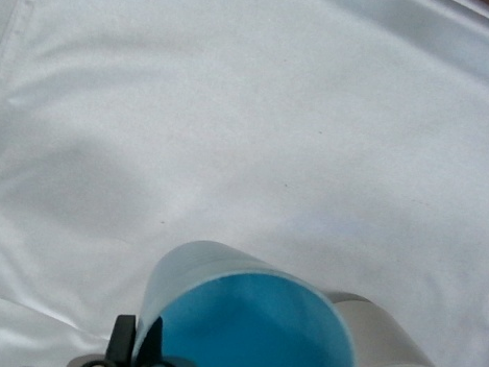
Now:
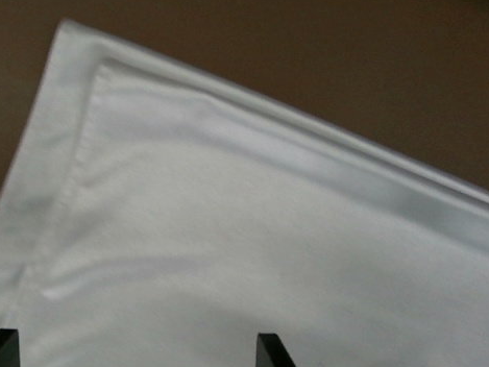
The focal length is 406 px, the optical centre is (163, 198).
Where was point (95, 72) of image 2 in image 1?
out of view
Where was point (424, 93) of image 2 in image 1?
out of view
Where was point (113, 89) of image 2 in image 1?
out of view
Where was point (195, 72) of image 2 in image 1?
out of view
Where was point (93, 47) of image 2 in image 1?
out of view
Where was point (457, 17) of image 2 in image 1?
out of view
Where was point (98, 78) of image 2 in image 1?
out of view
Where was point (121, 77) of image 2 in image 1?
out of view
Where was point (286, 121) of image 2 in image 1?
out of view
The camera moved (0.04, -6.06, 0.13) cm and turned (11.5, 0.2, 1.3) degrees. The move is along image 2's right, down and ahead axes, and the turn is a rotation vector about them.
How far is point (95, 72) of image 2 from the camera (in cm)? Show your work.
In image 1: out of view, so can't triangulate
Depth ≈ 30.5 cm
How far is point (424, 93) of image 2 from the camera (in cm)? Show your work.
In image 1: out of view, so can't triangulate
Depth ≈ 30.6 cm
